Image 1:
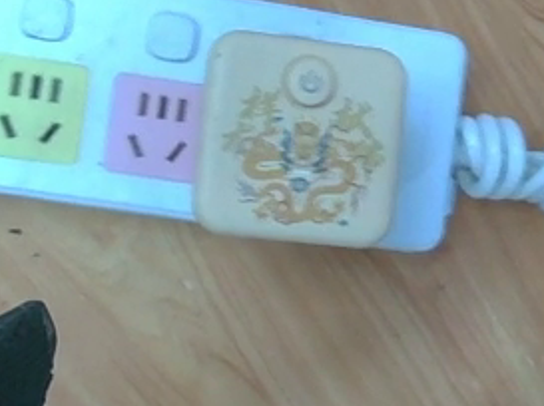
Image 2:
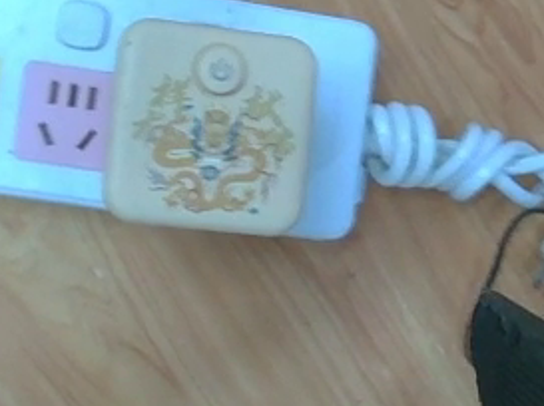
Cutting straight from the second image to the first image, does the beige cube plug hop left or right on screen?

right

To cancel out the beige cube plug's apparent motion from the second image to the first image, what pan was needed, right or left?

right

